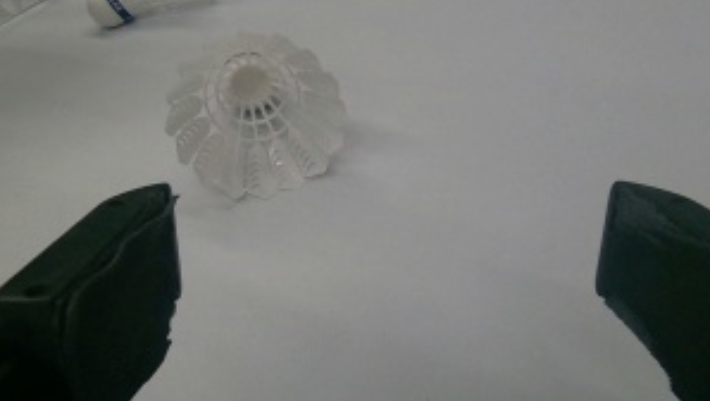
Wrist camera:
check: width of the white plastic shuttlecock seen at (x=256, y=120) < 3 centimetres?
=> no
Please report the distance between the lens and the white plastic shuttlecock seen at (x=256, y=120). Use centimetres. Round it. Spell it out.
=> twenty centimetres
